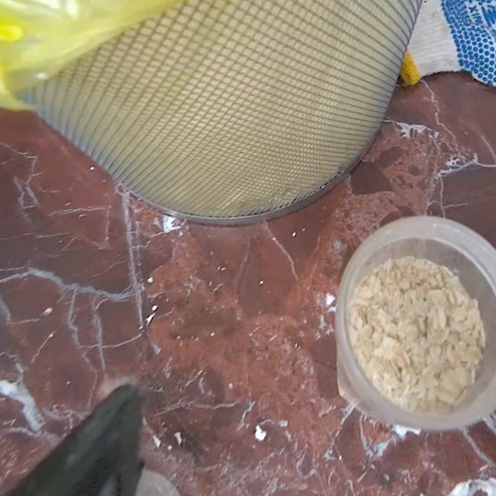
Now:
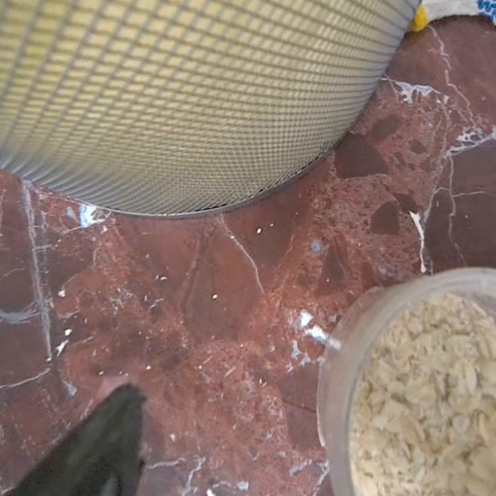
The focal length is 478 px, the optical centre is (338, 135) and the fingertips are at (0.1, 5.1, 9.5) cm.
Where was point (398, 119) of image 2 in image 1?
[399, 150]
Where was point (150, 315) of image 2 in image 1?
[213, 296]
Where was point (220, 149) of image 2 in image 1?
[263, 164]
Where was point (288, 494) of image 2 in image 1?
[317, 431]
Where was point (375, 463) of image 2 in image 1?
[375, 384]
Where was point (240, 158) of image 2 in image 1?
[278, 171]
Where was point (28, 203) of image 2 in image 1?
[127, 215]
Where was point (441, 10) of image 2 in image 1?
[430, 68]
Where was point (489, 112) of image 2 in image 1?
[471, 143]
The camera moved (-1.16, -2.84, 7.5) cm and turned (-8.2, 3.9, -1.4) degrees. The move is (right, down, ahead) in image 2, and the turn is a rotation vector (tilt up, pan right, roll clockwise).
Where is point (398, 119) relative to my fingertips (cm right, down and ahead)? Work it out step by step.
Match in image 1: (399, 150)
Lens distortion: small, but non-square pixels can throw off triangulation
Depth: about 24.8 cm
Right of the camera = (x - centre x) * depth / focal length = (398 - 338) * 24.8 / 478 = 3.1 cm
Down from the camera = (y - centre y) * depth / focal length = (119 - 135) * 24.8 / 478 = -0.8 cm
Offset = (right, down, depth) - fingertips = (3.1, -0.8, 24.8) - (0.1, 5.1, 9.5) = (3.0, -5.9, 15.3) cm
Is that point where the fingertips would close? no
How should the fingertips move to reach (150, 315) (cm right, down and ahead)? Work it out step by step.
Match in image 1: (213, 296)
Lens distortion: small
Without the rotation = (213, 296) rotated by (8.2, -3.9, 1.4) degrees = (180, 222)
Shift in y = 222 - 315 = -93 px
Pixels from centre = 222 - 135 = 87 px
Depth = (focal length * move down - pixels from centre * move ahead) / shift = (478 * (-2.84) - 87 * 7.5) / (-93) = (-1357.52 - 652.5) / (-93) = -2010.02 / (-93) = 21.6 cm
Right of the camera: about -8.5 cm
Down from the camera: about 7.6 cm
Offset = (right, down, depth) - fingertips = (-8.5, 7.6, 21.6) - (0.1, 5.1, 9.5) = (-8.6, 2.5, 12.1) cm
Is that point where the fingertips would close? no
